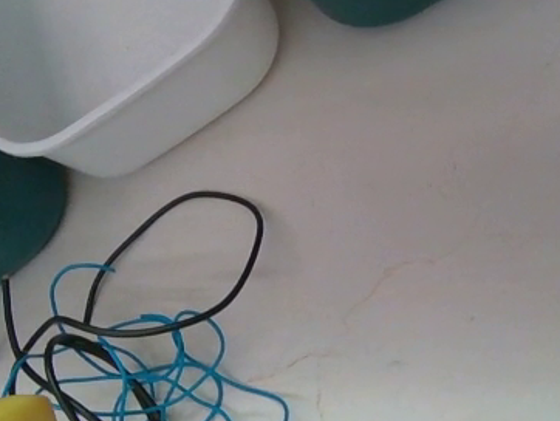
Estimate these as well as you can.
viewer distance to point (118, 73): 38.1 cm
distance point (469, 273) to point (262, 376): 10.5 cm
point (286, 400) depth value: 27.0 cm
real distance point (99, 307) to point (118, 73): 14.3 cm
farthest of point (13, 319) and point (262, 376): point (13, 319)
